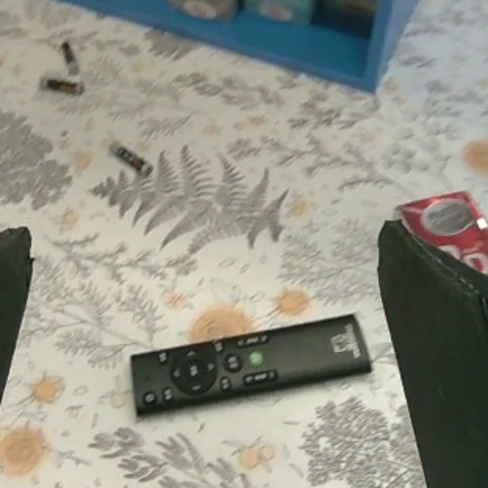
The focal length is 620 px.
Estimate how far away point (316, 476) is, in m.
0.357
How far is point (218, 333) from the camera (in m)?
0.415
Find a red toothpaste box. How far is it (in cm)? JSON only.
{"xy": [448, 221], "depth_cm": 41.8}
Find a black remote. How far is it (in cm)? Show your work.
Position in the image: (315, 351)
Edge pixels: (133, 386), (363, 342)
Apparent size = √((363 - 133)² + (386 - 342)²) = 234 px
Actual size ≈ 14.9 cm
Distance = focal length × actual size / apparent size = 620 × 14.9 / 234 = 39.5 cm
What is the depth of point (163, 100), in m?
0.557
